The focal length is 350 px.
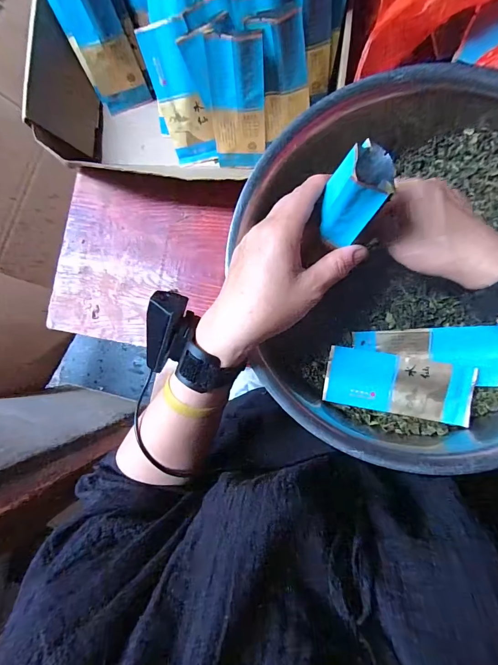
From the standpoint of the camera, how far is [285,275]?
0.249 meters

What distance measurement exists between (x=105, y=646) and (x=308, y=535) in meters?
0.137

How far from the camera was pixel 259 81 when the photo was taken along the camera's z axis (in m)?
0.328

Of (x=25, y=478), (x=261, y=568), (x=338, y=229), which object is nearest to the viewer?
(x=261, y=568)

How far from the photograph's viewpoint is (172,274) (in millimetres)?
422

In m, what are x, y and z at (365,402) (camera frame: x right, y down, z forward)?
(0.112, 0.068, 0.333)

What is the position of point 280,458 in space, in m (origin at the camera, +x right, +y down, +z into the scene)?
(0.035, 0.138, 0.378)

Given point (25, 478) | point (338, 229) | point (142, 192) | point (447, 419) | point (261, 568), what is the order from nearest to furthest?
point (261, 568), point (338, 229), point (447, 419), point (142, 192), point (25, 478)

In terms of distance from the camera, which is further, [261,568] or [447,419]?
[447,419]

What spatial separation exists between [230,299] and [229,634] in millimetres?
199

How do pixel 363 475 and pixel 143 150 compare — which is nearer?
pixel 363 475

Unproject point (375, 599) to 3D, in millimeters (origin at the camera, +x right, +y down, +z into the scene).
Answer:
(79, 166, 216)

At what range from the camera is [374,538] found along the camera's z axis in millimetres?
259

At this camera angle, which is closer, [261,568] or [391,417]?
[261,568]

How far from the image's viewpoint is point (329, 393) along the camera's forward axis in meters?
0.337

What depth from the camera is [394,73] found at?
0.299 metres

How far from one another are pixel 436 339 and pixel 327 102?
234mm

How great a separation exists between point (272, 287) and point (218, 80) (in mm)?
227

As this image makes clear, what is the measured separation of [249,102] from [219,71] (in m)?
0.038

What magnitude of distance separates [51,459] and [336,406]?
47.6 centimetres

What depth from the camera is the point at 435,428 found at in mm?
319

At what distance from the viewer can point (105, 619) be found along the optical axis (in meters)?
0.190

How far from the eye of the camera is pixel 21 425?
61.3cm
